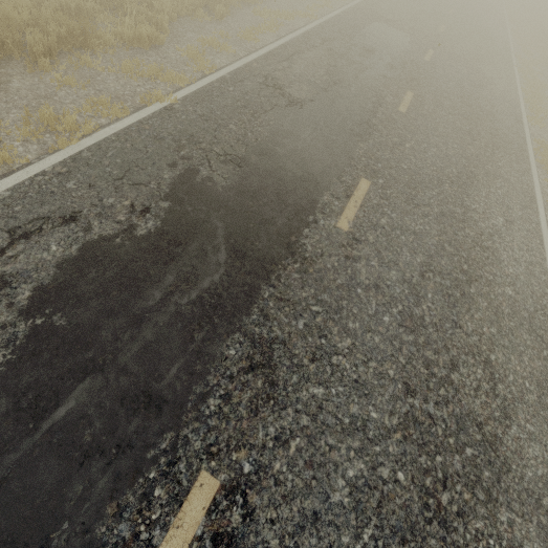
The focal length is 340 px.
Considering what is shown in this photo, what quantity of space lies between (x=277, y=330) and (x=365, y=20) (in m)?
13.6

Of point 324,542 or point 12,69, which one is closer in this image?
point 324,542

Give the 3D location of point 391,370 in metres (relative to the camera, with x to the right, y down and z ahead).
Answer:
(1.27, 1.05, 3.81)

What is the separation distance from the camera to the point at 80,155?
13.9 feet

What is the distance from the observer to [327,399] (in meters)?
3.36

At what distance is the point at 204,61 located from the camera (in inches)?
264

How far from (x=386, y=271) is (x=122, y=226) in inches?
136

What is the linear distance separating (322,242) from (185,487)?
10.4 ft

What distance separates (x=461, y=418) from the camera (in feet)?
12.5

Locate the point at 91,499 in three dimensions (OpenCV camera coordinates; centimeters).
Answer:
(-129, 159, 234)

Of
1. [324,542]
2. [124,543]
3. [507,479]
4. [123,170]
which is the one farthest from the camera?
[123,170]

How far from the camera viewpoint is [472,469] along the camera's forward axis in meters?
3.51

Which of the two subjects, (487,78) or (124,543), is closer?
(124,543)

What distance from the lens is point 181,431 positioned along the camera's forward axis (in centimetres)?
276

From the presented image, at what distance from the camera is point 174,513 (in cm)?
245

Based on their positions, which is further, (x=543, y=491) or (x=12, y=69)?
(x=12, y=69)

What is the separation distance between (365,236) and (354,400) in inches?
95.5

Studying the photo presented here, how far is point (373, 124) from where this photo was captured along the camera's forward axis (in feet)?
23.7

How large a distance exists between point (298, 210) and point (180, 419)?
3.16 metres

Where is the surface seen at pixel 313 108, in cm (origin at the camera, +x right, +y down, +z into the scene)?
(80, -342, 686)

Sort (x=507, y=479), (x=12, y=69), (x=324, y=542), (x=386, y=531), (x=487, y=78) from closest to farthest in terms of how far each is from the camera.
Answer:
(x=324, y=542) < (x=386, y=531) < (x=507, y=479) < (x=12, y=69) < (x=487, y=78)

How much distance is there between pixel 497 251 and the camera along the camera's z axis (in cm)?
596

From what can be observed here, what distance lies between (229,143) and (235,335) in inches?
133
